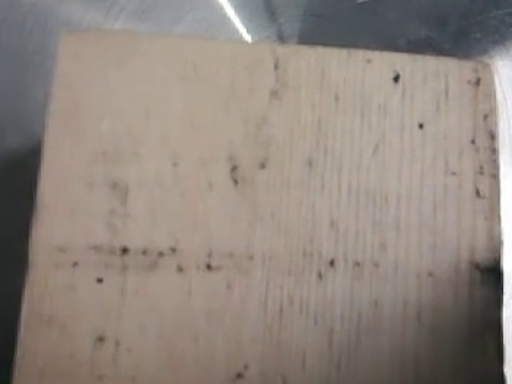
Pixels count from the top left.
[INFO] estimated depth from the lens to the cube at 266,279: 0.12 meters
